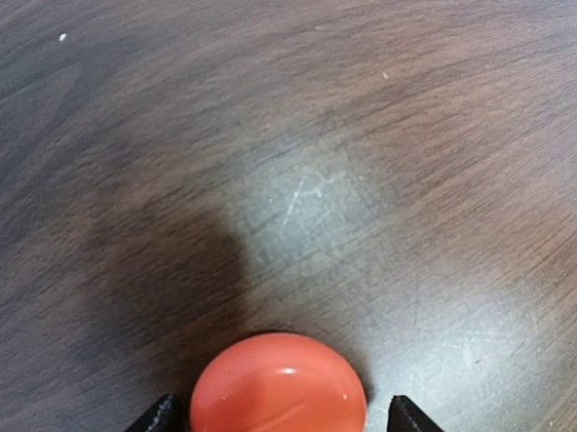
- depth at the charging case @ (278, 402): 8 cm.
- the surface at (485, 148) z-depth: 11 cm.
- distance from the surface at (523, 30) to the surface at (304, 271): 15 cm.
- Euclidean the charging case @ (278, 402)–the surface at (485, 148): 11 cm.
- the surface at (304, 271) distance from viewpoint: 10 cm.
